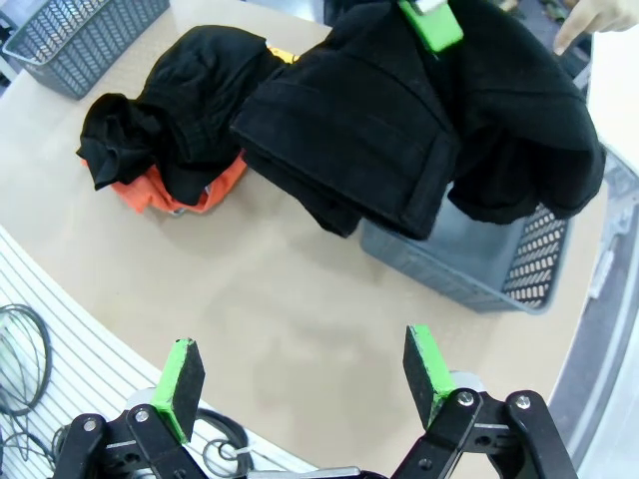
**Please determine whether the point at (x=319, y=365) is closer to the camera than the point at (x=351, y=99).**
No.

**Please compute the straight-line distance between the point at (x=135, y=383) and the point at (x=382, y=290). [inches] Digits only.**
17.5

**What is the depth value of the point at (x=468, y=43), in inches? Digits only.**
6.4

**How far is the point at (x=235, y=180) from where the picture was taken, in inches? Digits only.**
18.0

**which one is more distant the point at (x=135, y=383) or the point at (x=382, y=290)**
point at (x=135, y=383)

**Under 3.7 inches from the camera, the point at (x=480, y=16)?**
No.

